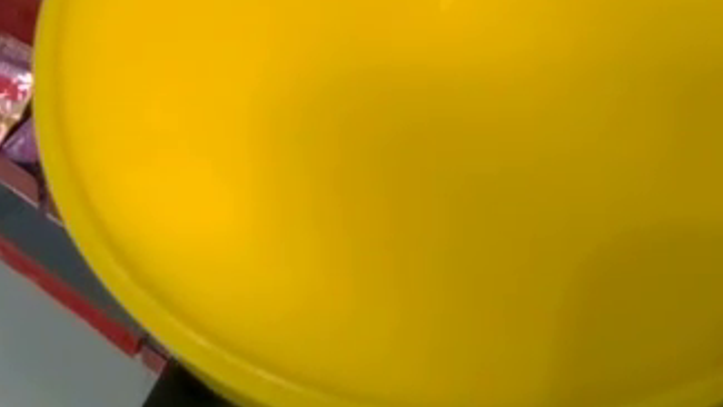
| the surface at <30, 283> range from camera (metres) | 1.33 |
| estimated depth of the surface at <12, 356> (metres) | 1.27 |
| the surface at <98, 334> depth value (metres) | 1.27 |
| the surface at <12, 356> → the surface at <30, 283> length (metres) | 0.13 |
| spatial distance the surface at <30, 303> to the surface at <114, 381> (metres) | 0.23 |
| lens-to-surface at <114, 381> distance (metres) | 1.23 |
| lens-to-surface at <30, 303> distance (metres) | 1.32 |
